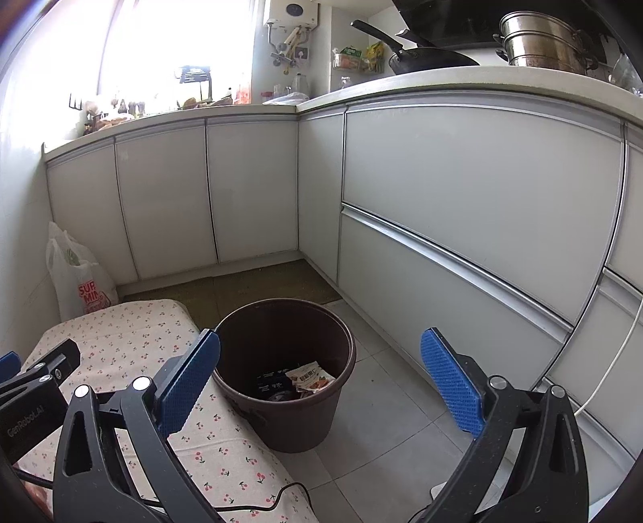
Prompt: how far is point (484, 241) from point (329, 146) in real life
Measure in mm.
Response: approx 605 mm

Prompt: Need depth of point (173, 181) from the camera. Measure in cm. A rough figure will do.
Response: 83 cm.

